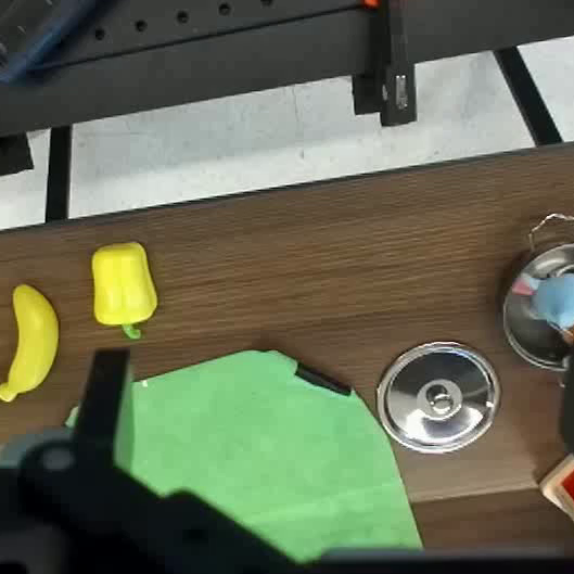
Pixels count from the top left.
Distance of the towel @ (260, 439) relative to the table @ (304, 254)? I need it in m. Reply in plain English. The real-world distance between the table @ (304, 254) and the towel @ (260, 439) is approximately 0.156 meters.
Does the shiny lid @ (437, 398) stretch wider than 0.05 meters? Write 1 for yes and 0 for no. 1
Guess how far the table @ (304, 254) is from the lens. I need it in m. Reply in plain English. The table @ (304, 254) appears at a camera distance of 0.600 meters.
Can you tell how far the towel @ (260, 439) is from the camera? I need it in m. Reply in plain English. Looking through the camera, the towel @ (260, 439) is about 0.641 meters away.
